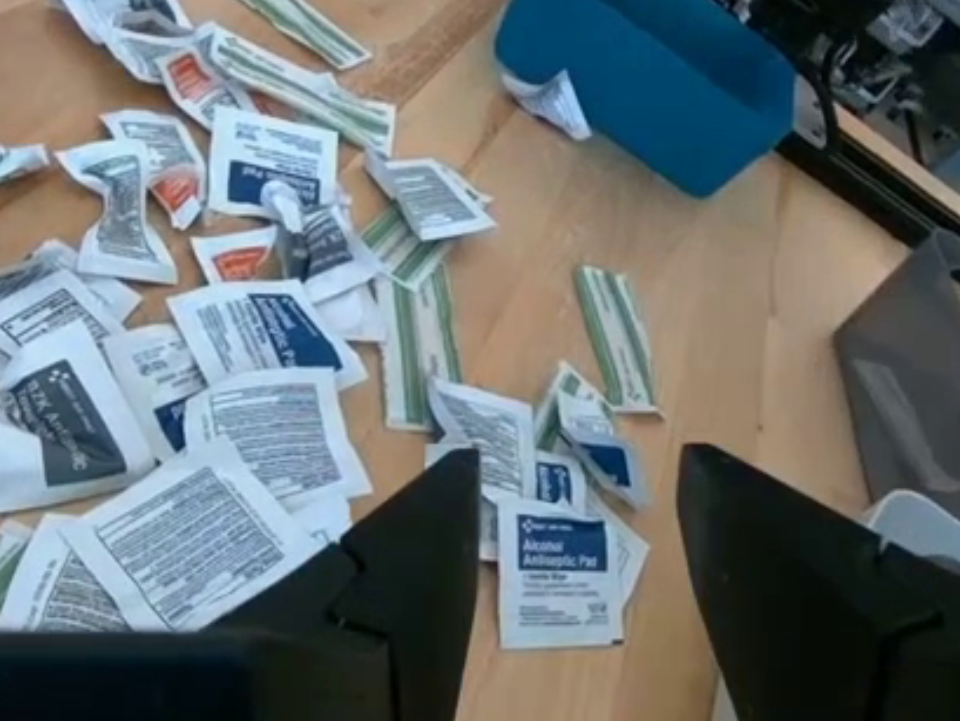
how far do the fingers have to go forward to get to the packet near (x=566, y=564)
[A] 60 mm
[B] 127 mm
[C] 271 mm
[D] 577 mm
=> B
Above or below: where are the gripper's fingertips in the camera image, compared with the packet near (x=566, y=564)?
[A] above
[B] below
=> A
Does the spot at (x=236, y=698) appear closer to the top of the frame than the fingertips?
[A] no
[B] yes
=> A
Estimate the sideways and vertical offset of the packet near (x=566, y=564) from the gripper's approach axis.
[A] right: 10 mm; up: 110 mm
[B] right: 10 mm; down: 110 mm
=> B
